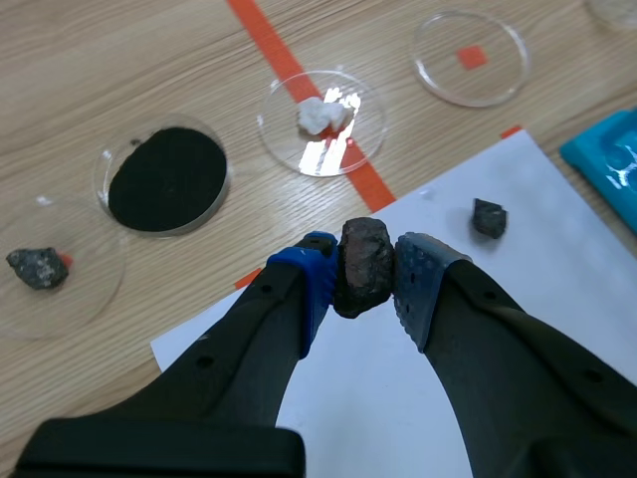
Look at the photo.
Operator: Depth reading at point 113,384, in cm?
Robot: About 22.9 cm from the camera.
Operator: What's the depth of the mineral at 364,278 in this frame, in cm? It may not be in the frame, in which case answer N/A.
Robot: The camera is 12.9 cm from the mineral at 364,278.
